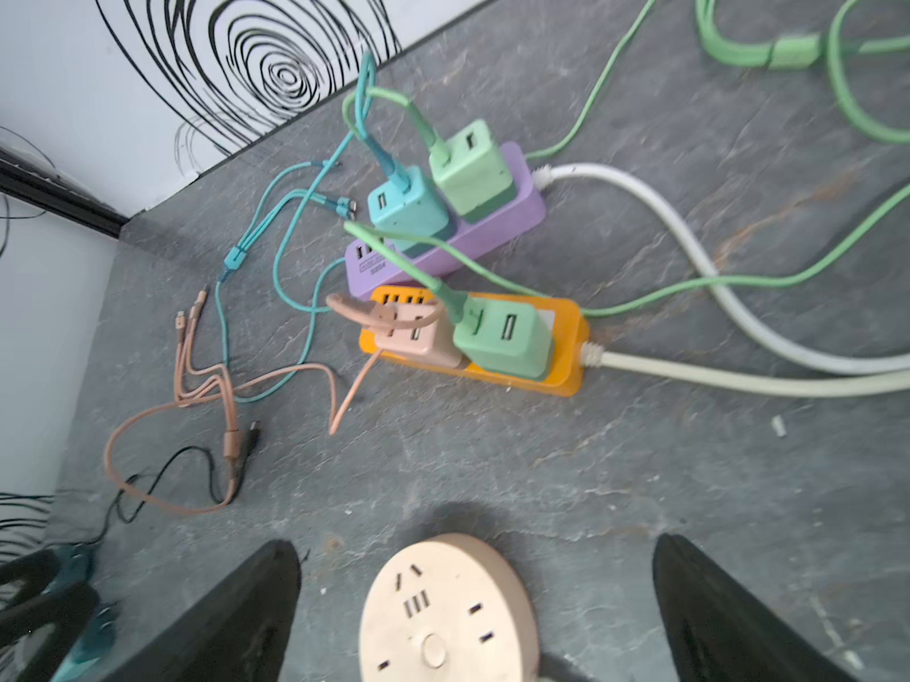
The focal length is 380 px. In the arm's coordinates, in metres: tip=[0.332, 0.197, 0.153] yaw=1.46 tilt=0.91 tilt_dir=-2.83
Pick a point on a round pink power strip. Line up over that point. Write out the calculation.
Round pink power strip: pixel (449, 614)
Spot straight below the gripper: (587, 511)
Gap right in the picture ≈ -0.072 m
Gap up in the picture ≈ -0.048 m
Picture right, in the arm's axes = (cos(yaw), sin(yaw)) = (cos(1.46), sin(1.46)) = (0.111, 0.994)
Picture up, in the arm's axes = (-sin(yaw), cos(yaw)) = (-0.994, 0.111)
Move = gap right × picture right + gap up × picture up = -0.072 × (0.111, 0.994) + (-0.048) × (-0.994, 0.111) = (0.040, -0.077) m
Goal = tip + move = (0.332, 0.197) + (0.040, -0.077) = (0.372, 0.120) m
Length of the move = √(0.040² + (-0.077)²) = 0.087 m
Lined up before the move (within 0.02 m)? 0.087 ≥ 0.02, so no
